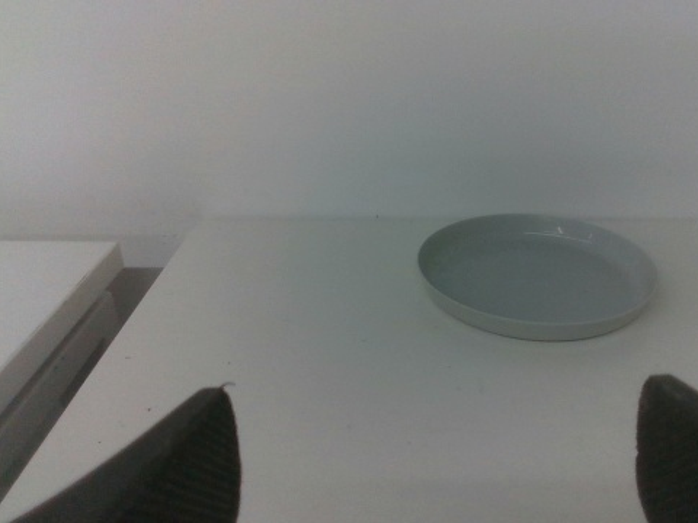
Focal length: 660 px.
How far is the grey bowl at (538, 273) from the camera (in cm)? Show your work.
Physical size ~ 18.2 cm
Opposite edges: (419, 266), (657, 289)
Size in pixels = sqrt((657 - 419)**2 + (289 - 266)**2) = 239 px
Distance from the camera = focal length * physical size / size in pixels = 660 * 18.2 / 239 = 50.3 cm
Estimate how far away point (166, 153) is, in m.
0.611
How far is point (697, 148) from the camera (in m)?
0.622
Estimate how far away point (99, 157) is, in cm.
61.2
